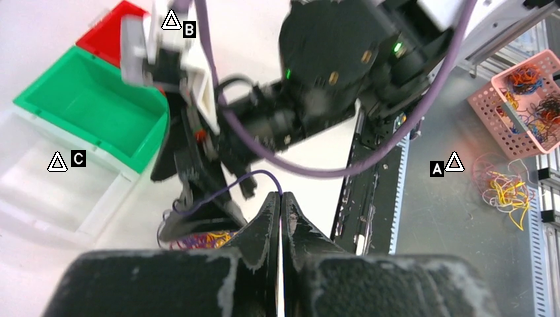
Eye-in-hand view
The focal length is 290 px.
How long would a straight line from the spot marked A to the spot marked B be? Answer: 27.4 in
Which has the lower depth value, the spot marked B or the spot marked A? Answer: the spot marked B
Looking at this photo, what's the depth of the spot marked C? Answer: 17.4 in
